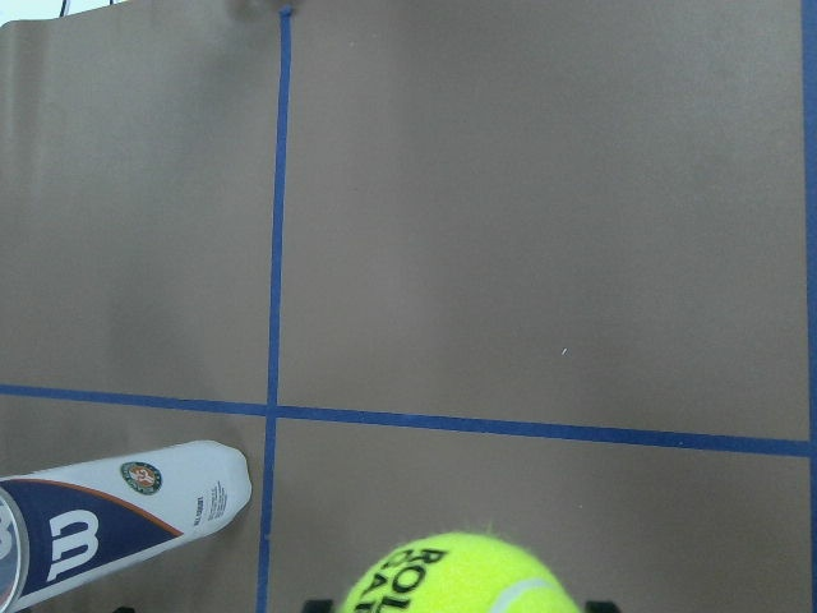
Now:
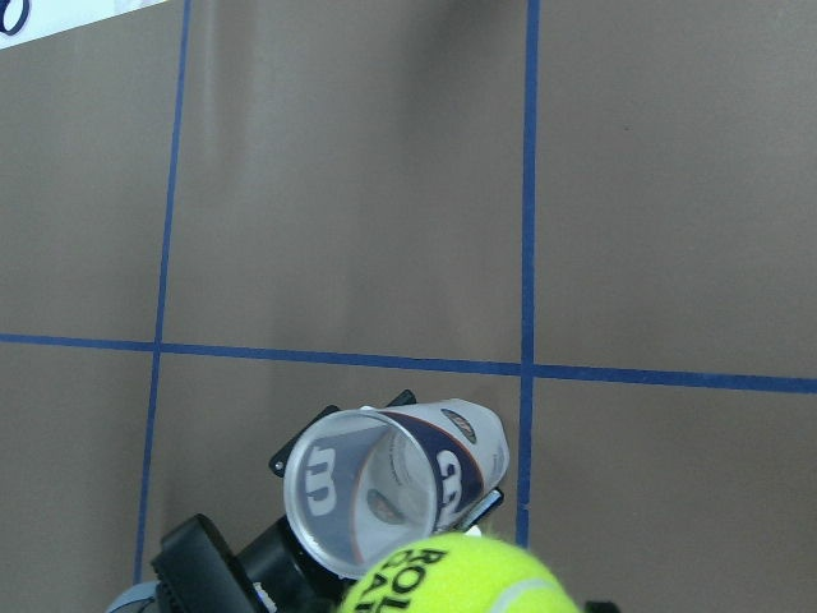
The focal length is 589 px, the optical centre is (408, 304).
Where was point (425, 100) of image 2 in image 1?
[194, 153]
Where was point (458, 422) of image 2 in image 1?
[138, 474]
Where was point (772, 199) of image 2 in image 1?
[464, 261]
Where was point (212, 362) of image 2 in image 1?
[5, 400]
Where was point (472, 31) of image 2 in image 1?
[234, 90]
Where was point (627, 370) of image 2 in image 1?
[349, 412]
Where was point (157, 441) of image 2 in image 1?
out of view
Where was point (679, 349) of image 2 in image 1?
[390, 393]
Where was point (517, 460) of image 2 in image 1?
[261, 492]
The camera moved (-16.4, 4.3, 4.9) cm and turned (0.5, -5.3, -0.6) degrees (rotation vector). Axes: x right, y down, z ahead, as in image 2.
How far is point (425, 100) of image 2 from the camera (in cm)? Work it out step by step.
Match in image 1: (194, 153)
Lens distortion: small
Without the rotation = (194, 153) rotated by (-0.5, 5.3, 0.6) degrees = (256, 161)
Disparity in x = 256 - 425 = -169 px
Pixels from centre = 256 - 408 = -152 px
Depth = (focal length · move right - pixels from centre · move ahead) / disparity = (589 · (-16.4) - (-152) · 4.9) / (-169) = (-9659.6 - (-744.8)) / (-169) = -8914.8 / (-169) = 52.8 cm
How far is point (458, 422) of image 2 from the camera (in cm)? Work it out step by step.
Match in image 1: (138, 474)
Lens distortion: small
Without the rotation = (138, 474) rotated by (-0.5, 5.3, 0.6) degrees = (199, 471)
Disparity in x = 199 - 458 = -259 px
Pixels from centre = 199 - 408 = -209 px
Depth = (focal length · move right - pixels from centre · move ahead) / disparity = (589 · (-16.4) - (-209) · 4.9) / (-259) = (-9659.6 - (-1024.1)) / (-259) = -8635.5 / (-259) = 33.3 cm
